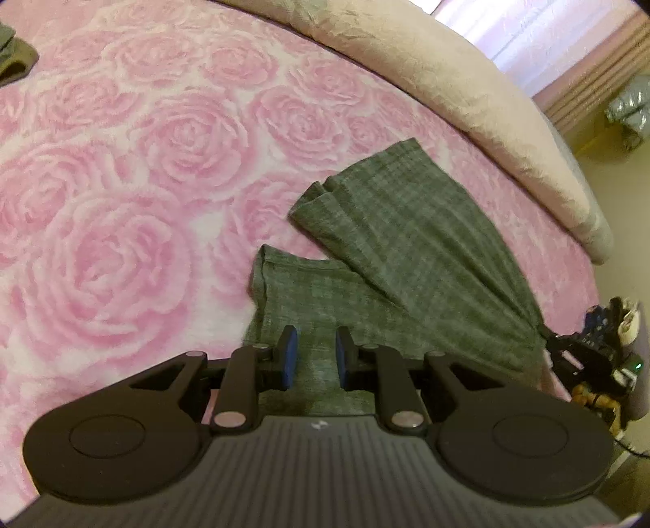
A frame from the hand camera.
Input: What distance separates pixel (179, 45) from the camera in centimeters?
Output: 29.3 cm.
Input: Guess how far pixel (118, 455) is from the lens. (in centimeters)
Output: 4.2 cm.
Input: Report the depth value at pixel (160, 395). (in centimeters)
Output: 6.5 cm.
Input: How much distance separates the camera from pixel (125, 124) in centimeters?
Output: 21.6 cm.
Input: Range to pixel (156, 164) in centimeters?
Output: 21.7 cm.
